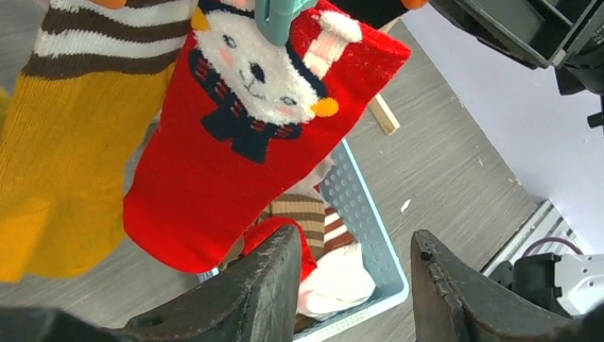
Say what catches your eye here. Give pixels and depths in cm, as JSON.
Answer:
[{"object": "red animal-face sock", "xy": [252, 122], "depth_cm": 21.0}, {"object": "mustard striped sock", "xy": [71, 132], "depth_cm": 20.6}]

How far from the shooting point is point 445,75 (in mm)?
882

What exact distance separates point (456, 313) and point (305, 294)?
0.456 meters

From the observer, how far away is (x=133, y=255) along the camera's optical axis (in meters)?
0.501

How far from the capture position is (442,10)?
237mm

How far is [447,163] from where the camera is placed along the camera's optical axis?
2.535 feet

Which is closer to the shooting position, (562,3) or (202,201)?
(562,3)

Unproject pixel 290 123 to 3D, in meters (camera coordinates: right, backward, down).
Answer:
(-0.004, -0.199, -0.020)

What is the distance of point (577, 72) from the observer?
284 millimetres

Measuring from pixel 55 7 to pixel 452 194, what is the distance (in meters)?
0.685

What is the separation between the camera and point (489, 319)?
67 mm

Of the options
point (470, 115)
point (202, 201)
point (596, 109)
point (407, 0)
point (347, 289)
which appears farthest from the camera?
point (470, 115)

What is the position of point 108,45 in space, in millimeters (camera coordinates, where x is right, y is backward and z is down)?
(-68, -173, -45)

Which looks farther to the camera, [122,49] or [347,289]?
[347,289]

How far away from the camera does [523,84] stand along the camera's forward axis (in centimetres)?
77.8

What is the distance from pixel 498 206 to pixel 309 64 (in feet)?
2.336

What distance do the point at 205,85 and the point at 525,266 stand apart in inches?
20.72

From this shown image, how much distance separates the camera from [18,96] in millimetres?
171
